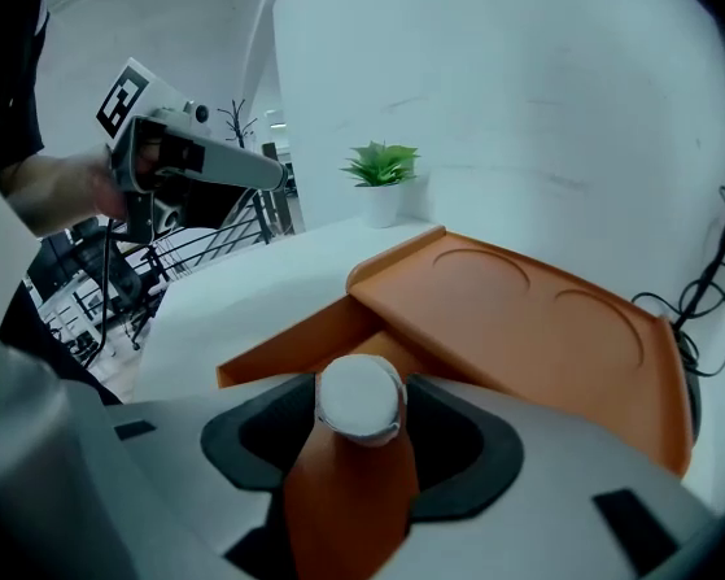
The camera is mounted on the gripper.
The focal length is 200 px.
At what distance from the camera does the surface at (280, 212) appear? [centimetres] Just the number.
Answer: 252.1
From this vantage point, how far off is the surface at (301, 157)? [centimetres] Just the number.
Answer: 97.1
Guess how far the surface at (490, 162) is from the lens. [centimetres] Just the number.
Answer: 27.5
